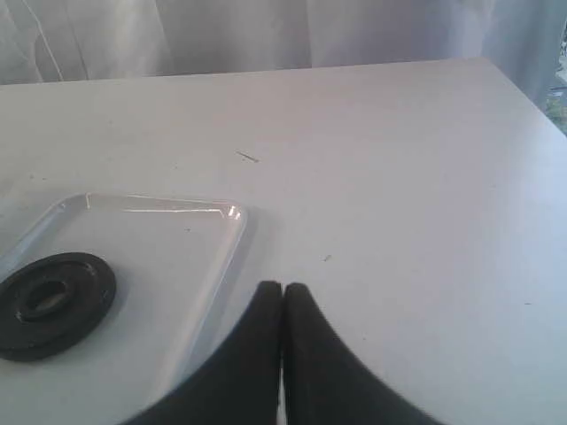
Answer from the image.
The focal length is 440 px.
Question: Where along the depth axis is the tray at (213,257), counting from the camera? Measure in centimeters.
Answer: 35.8

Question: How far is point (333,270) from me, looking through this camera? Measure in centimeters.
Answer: 33.4

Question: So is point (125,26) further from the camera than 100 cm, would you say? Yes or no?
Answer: No.

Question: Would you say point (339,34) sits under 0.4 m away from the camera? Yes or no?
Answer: No.

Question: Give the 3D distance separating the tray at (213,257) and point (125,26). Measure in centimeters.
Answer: 53.1

